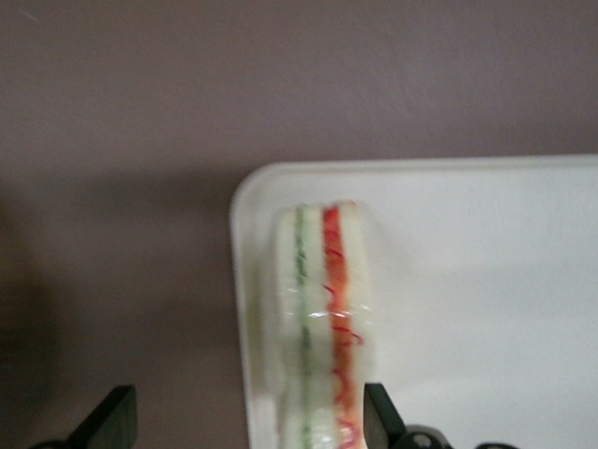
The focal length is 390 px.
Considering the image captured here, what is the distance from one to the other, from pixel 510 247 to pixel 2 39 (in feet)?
1.099

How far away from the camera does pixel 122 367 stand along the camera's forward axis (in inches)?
11.08

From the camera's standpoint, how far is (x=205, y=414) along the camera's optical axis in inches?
11.38

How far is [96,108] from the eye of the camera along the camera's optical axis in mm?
243

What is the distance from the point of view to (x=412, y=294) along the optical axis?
26.2 cm

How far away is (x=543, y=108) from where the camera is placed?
9.31 inches

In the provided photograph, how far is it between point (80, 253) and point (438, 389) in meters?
0.266

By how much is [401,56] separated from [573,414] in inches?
11.11

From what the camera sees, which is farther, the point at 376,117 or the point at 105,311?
the point at 105,311

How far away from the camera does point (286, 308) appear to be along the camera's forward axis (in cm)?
20.9

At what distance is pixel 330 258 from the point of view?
22.0 cm

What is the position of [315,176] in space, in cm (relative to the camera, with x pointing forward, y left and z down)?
(24.5, -1.0, -3.0)

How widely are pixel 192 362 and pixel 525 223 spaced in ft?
0.805

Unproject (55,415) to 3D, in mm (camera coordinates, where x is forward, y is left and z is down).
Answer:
(291, 181, 142)

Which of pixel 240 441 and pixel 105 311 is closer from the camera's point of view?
pixel 105 311

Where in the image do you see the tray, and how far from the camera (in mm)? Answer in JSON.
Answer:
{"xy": [487, 293], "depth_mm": 261}

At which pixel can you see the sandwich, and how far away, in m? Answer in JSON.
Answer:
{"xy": [320, 332], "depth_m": 0.202}

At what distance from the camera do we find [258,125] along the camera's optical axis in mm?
243

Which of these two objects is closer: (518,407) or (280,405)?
(280,405)
